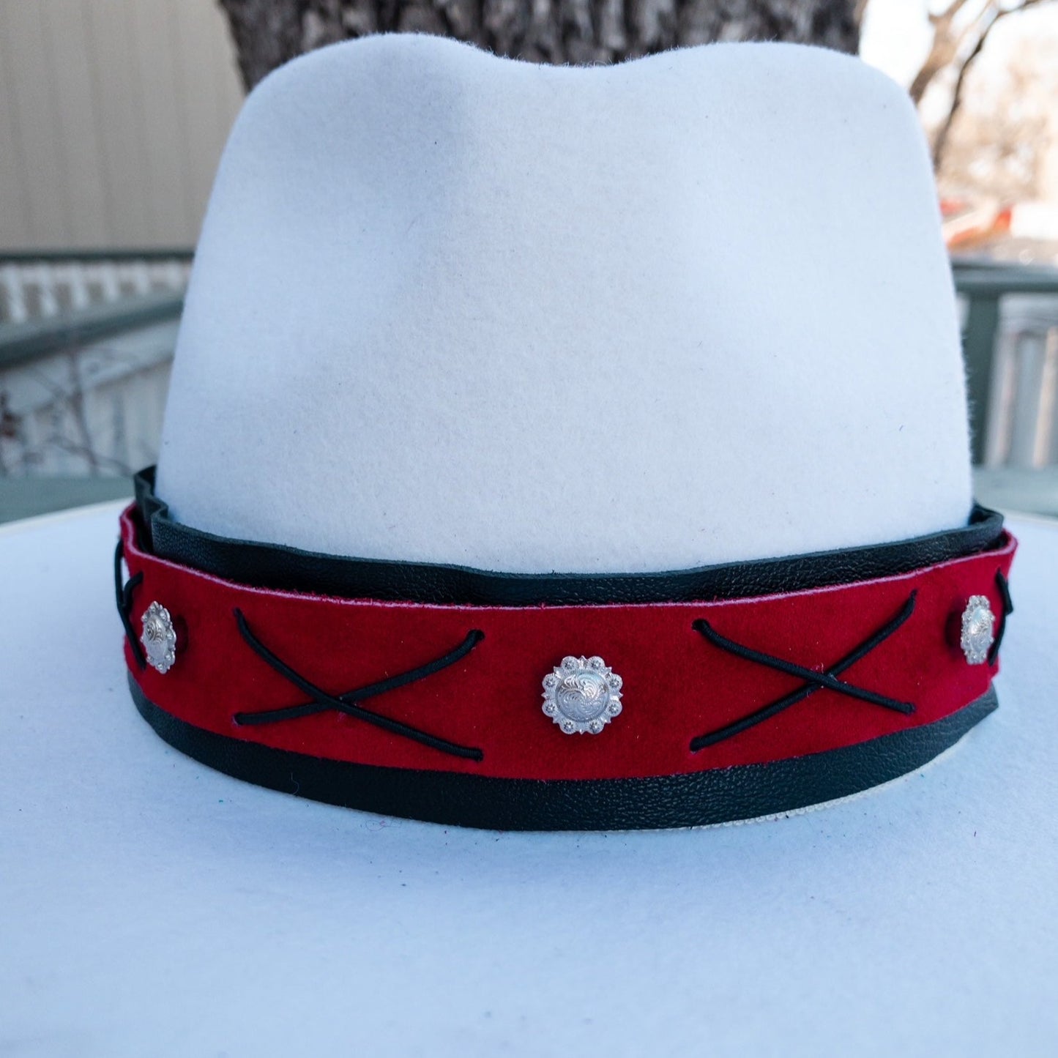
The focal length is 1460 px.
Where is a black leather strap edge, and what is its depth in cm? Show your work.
Pixel: (541, 587)
Endpoints: (147, 543), (985, 549)
Apparent size = sqrt((985 - 147)**2 + (549 - 543)**2) = 838 px
Real size ~ 16.2 cm
Depth = focal length * real size / apparent size = 1460 * 16.2 / 838 = 28.2 cm
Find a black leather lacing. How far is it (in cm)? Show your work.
Pixel: (356, 693)
Endpoints: (247, 644), (484, 755)
Apparent size = sqrt((484 - 247)**2 + (755 - 644)**2) = 262 px
Real size ~ 5.0 cm
Depth = focal length * real size / apparent size = 1460 * 5.0 / 262 = 27.9 cm
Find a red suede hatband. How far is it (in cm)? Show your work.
Pixel: (553, 632)
Endpoints: (128, 665), (991, 671)
Apparent size = sqrt((991 - 128)**2 + (671 - 665)**2) = 863 px
Real size ~ 16.6 cm
Depth = focal length * real size / apparent size = 1460 * 16.6 / 863 = 28.1 cm
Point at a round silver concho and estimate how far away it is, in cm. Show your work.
Pixel: (582, 695)
Endpoints: (550, 716), (615, 672)
Apparent size = sqrt((615 - 550)**2 + (716 - 672)**2) = 78 px
Real size ~ 1.5 cm
Depth = focal length * real size / apparent size = 1460 * 1.5 / 78 = 28.1 cm
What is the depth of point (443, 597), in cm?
27.6
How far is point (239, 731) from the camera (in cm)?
29.7
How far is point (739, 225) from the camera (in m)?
0.29
